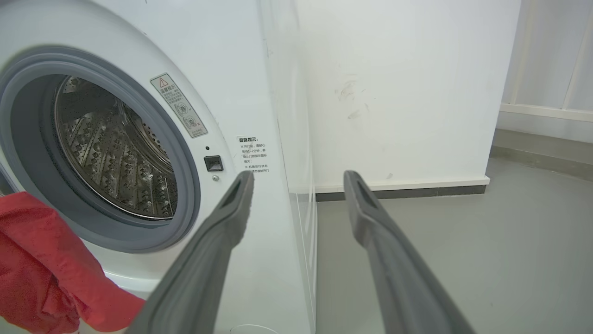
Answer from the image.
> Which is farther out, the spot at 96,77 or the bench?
Not in frame
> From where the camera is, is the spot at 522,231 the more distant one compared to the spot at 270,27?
Yes
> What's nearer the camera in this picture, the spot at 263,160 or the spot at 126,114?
spot at 263,160
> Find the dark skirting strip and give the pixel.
398,192
